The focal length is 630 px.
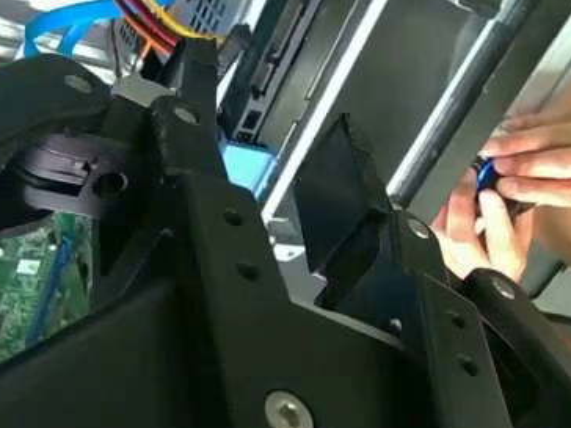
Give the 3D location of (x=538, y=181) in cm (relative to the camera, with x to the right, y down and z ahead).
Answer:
(18.6, -2.6, 47.8)

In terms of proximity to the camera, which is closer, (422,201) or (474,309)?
(474,309)

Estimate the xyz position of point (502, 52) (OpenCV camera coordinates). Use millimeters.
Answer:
(76, -57, 221)

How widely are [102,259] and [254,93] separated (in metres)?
0.120

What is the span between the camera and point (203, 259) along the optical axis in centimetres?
7.9

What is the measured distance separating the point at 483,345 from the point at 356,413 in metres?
0.027

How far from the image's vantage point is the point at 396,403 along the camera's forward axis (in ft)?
0.277

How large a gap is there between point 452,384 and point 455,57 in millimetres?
176

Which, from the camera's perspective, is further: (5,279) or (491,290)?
(5,279)

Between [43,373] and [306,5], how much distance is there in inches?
6.41

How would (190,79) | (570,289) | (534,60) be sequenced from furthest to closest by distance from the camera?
1. (570,289)
2. (534,60)
3. (190,79)

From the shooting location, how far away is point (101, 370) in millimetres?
67

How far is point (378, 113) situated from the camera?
0.894 ft

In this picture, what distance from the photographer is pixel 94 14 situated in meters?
0.212

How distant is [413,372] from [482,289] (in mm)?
38

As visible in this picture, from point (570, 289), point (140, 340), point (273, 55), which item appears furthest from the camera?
point (570, 289)

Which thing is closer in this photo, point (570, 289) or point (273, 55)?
point (273, 55)

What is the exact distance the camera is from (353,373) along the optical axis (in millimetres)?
85

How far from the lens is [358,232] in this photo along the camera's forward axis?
0.129 metres

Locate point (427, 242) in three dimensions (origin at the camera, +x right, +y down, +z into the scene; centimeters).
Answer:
(2.7, 0.5, 12.5)

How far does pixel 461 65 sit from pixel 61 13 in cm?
14.3

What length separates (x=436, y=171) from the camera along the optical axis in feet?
0.804

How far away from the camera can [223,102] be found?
0.723ft
